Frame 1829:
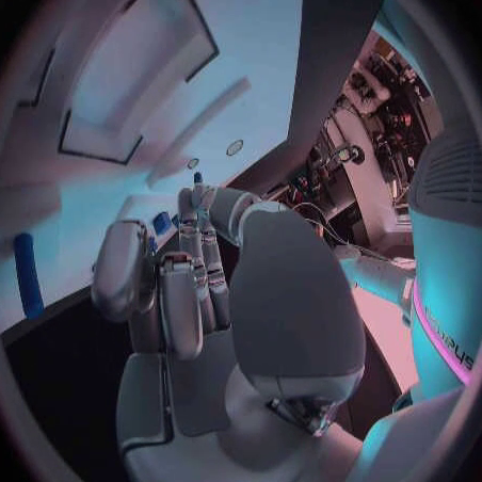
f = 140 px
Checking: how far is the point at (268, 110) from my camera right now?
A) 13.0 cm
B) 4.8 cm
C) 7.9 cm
A
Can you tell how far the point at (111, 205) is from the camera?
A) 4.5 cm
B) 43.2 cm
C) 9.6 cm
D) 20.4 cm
C
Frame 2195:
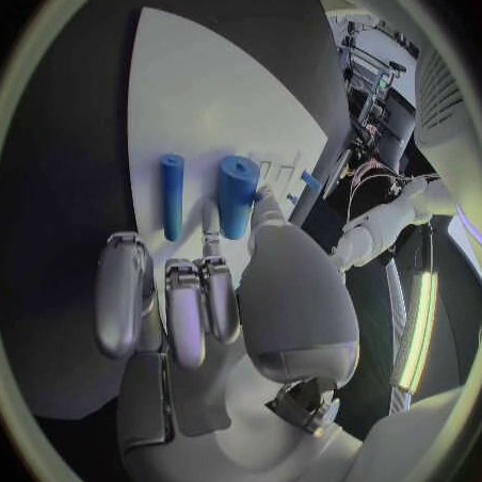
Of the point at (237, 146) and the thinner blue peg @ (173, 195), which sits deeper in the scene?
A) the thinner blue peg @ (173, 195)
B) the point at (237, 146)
B
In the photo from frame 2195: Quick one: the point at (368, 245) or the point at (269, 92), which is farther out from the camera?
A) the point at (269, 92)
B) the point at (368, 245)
B
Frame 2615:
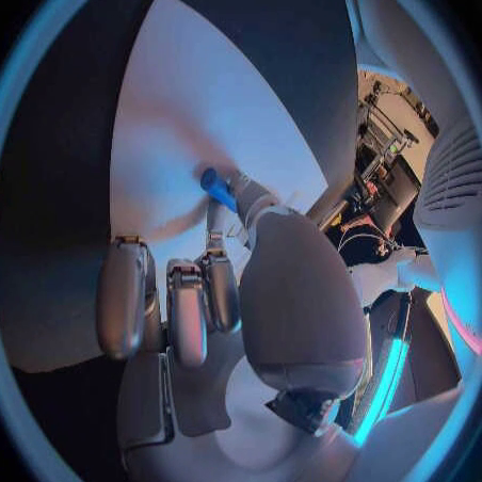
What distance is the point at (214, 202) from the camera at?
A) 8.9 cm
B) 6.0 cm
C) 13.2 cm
C
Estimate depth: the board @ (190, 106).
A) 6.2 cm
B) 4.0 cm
A
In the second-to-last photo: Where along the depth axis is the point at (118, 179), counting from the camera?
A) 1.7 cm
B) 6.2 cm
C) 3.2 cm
B
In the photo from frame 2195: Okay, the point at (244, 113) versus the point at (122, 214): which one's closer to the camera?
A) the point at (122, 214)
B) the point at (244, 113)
A
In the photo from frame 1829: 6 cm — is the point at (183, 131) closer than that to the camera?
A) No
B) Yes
A
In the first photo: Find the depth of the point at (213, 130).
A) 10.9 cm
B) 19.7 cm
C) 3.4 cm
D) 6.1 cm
A
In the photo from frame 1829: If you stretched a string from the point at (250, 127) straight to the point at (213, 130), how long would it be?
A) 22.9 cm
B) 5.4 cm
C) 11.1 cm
B
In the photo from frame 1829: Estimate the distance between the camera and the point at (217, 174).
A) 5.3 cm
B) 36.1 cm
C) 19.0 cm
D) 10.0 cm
C
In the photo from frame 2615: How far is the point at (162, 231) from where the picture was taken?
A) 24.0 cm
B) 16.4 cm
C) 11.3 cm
C
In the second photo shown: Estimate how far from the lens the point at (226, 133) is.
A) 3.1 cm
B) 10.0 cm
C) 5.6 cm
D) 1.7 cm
B
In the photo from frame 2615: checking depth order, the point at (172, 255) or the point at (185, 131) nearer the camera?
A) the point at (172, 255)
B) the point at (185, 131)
B
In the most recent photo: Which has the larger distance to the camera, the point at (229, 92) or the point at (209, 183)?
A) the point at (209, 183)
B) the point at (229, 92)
A
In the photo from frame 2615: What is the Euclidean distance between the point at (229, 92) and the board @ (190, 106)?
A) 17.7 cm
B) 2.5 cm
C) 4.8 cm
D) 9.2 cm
B
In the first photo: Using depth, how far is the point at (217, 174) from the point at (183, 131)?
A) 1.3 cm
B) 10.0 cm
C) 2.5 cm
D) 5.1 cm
B
